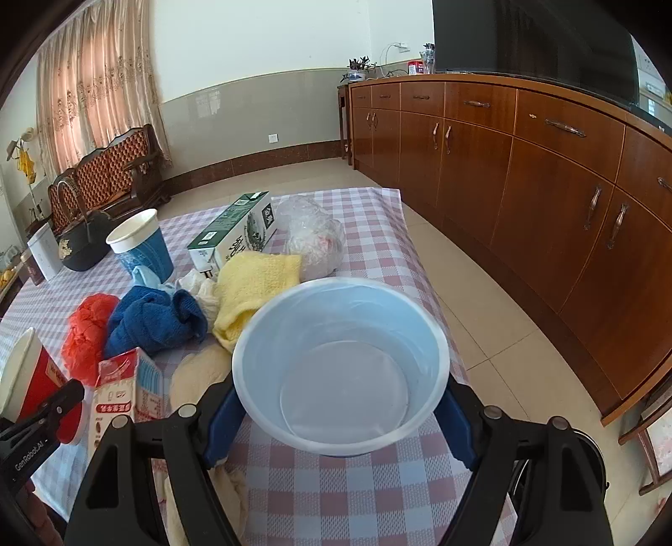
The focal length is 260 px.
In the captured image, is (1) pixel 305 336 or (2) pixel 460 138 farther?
(2) pixel 460 138

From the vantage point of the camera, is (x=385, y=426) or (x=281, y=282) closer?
(x=385, y=426)

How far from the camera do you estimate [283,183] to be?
1.893m

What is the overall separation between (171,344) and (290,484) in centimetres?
13.3

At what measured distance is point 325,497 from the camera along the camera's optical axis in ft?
0.343

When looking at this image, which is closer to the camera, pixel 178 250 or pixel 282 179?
pixel 178 250

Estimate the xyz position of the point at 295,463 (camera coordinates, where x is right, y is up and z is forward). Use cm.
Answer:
(-2.4, -9.8, 12.1)

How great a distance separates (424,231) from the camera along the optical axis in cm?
118.4

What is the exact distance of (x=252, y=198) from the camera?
0.928 feet

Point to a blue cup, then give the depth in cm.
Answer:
(148, 253), 21.6 cm

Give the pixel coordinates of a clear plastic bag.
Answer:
(313, 239)

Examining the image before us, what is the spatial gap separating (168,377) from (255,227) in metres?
0.179

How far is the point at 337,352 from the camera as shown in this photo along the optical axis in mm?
138

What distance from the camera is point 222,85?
5.304 ft

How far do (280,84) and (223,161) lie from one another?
937 millimetres

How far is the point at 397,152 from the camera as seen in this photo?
1.312 metres

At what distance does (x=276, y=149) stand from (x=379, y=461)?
8.576 feet

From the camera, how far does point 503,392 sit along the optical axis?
0.561 metres

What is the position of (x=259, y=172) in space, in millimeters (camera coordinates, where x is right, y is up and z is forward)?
(-763, 1123, 2231)
